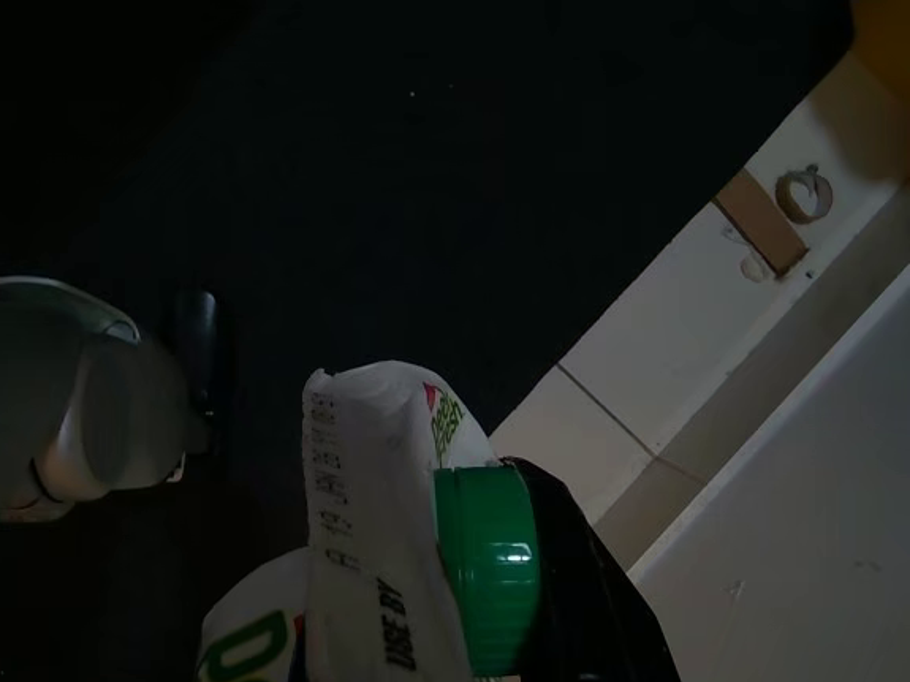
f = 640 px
How wide should I open the fingers to get around the green cap @ (488, 564)? Report lengths in cm. Tell me briefly.

Best guess: 1.0 centimeters.

Give an estimate of the overall length of the green cap @ (488, 564). Report lengths in cm. Tell me briefly.

It's 2.3 centimeters long.

